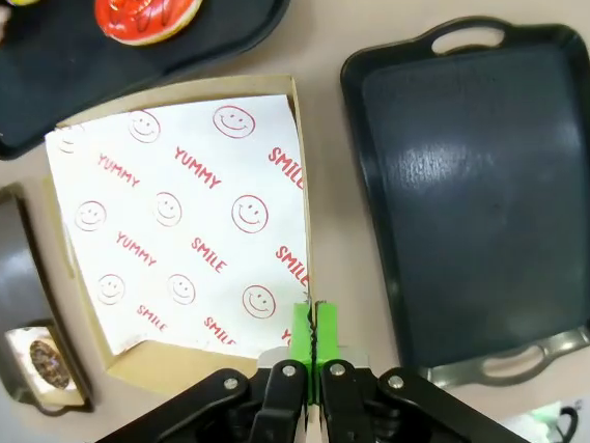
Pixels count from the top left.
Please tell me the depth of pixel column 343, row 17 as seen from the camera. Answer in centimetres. 36.0
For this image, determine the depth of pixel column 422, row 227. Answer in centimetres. 38.5
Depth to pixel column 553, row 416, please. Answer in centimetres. 55.0
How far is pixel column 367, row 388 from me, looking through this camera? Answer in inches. 3.9
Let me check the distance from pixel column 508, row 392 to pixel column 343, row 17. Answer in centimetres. 51.3
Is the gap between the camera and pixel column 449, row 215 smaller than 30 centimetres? no
